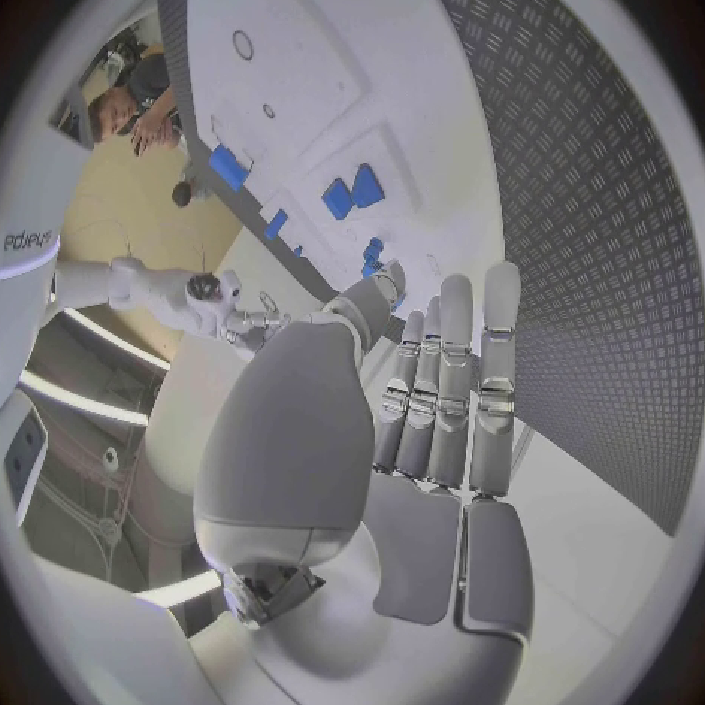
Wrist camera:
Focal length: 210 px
Prompt: Quick one: depth of pixel (202, 432)? I need it in mm.
Response: 1174 millimeters

Prompt: Check the photo: how much farther is pixel (275, 290) than pixel (353, 208)? I need it in mm.
Response: 1278 millimeters

Prompt: Which one is farther, camera-wise: pixel (244, 187) or pixel (448, 187)?
Response: pixel (244, 187)

